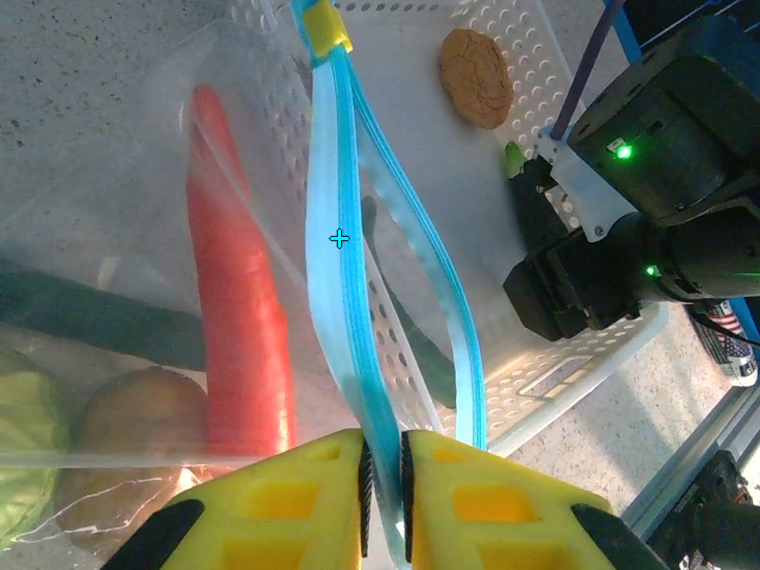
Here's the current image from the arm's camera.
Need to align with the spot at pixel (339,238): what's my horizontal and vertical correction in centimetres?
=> Left: 0.9 centimetres, then up: 4.0 centimetres
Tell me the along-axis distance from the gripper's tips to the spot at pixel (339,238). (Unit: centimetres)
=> 1.6 centimetres
